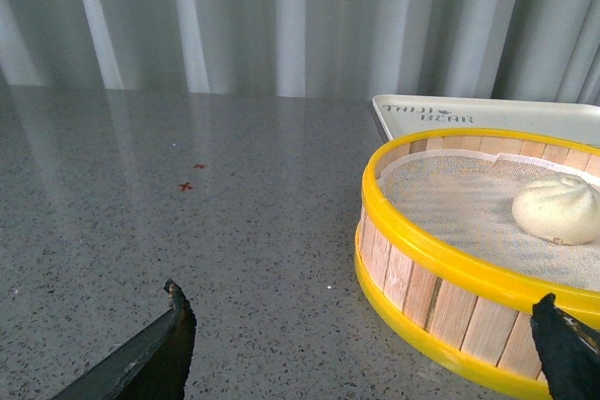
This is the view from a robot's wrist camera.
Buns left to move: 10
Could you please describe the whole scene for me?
A round wooden steamer with yellow rims sits on the right of a speckled grey tabletop, with a pale bun resting on the mesh liner inside it. Behind it is a light-coloured tray with lettering on it, and a pale curtain hangs along the back. Two small red cross marks are on the table, and two dark gripper fingers show at the bottom of the view.

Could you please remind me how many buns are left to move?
There are 10 buns left to move.

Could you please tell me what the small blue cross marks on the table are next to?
The small cross marks on the table are actually red, not blue, and they sit on an open area with nothing right beside them.

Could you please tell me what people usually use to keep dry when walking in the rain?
An umbrella or a raincoat.

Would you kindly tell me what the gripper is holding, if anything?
The gripper doesn't appear to be holding anything, as its fingers are apart with nothing between them.

Fingertips to the steamer basket seen at (446, 308): how far, in centimeters?
about 10.9 cm

